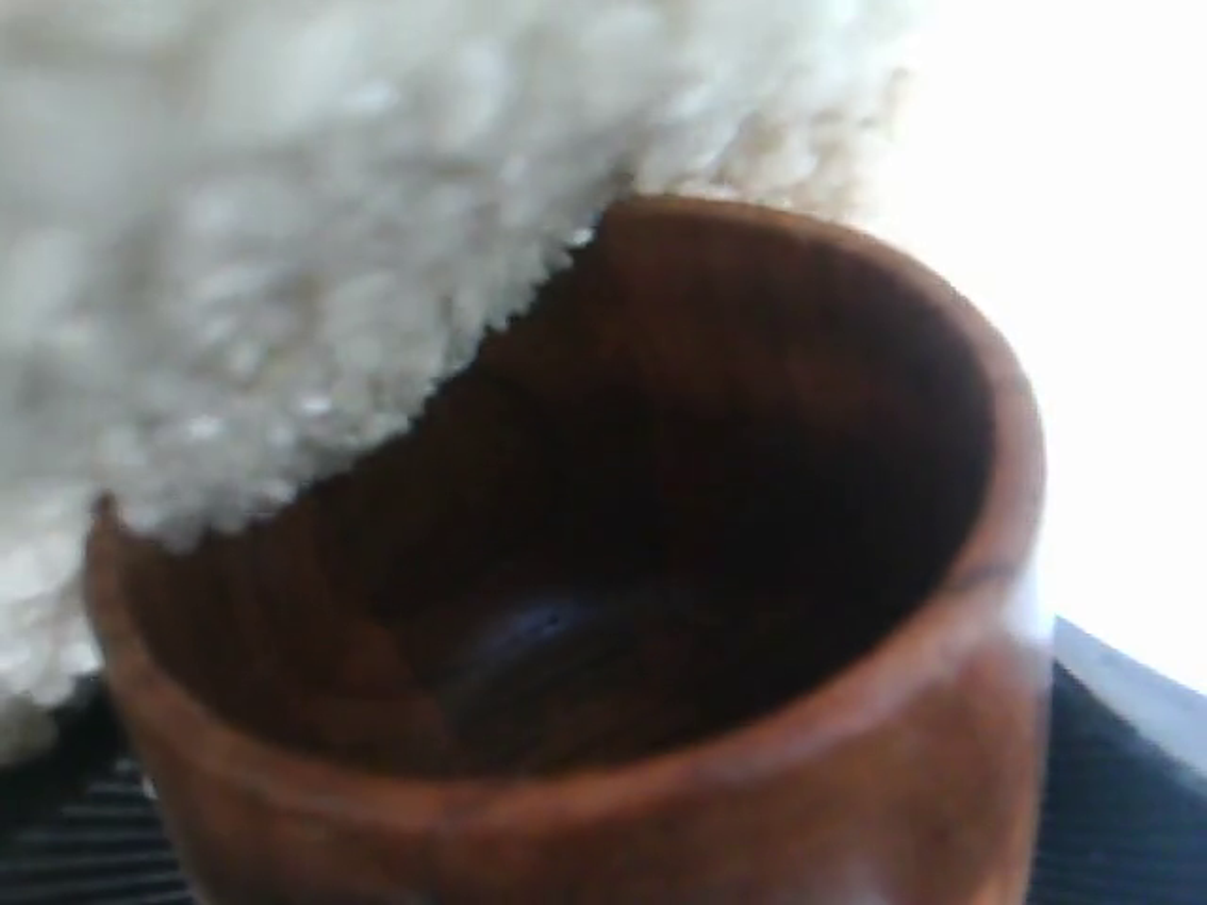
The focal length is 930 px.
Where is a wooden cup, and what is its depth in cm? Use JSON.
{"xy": [676, 623], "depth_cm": 11.3}
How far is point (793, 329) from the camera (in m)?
0.095
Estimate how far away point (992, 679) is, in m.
0.063
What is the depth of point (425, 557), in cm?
10.5
